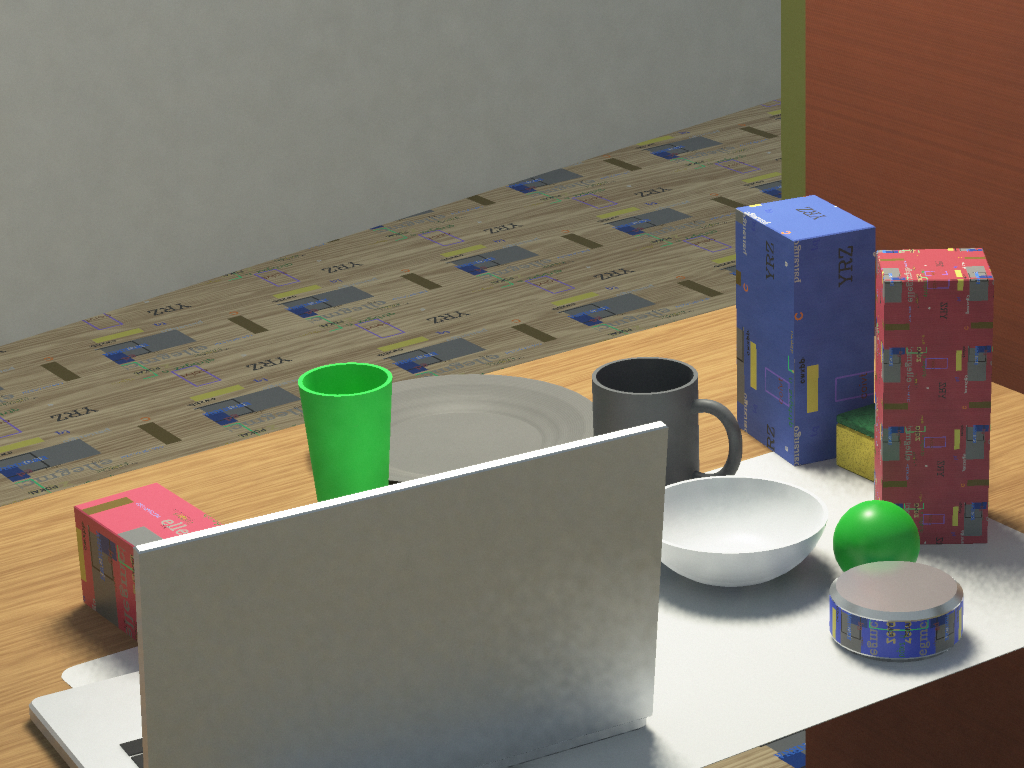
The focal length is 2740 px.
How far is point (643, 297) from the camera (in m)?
4.980
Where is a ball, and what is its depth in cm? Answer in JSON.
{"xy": [875, 535], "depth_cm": 180.1}
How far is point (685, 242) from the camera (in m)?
5.271
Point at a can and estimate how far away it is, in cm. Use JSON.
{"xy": [896, 611], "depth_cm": 171.7}
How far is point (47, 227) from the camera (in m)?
4.876
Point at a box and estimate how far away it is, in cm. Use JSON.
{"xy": [803, 323], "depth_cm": 199.4}
